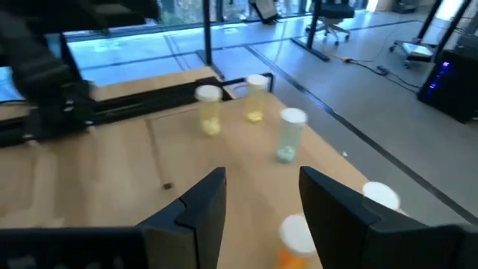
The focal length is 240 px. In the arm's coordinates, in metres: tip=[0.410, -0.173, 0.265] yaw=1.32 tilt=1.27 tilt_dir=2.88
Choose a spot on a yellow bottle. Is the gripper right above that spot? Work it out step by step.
Yellow bottle: pixel (208, 93)
Where the gripper would land: below the image
Offset right in the image ≈ -0.050 m
Offset up in the image ≈ 0.175 m
Image right, in the arm's axes = (cos(yaw), sin(yaw)) = (cos(1.32), sin(1.32)) = (0.248, 0.969)
Image up, in the arm's axes = (-sin(yaw), cos(yaw)) = (-0.969, 0.248)
Move = offset right × image right + offset up × image up = -0.050 × (0.248, 0.969) + 0.175 × (-0.969, 0.248) = (-0.182, -0.005) m
Goal = tip + move = (0.410, -0.173) + (-0.182, -0.005) = (0.228, -0.178) m
Length of the move = √((-0.182)² + (-0.005)²) = 0.182 m
Lined up (within 0.02 m)? 0.182 ≥ 0.02, so no
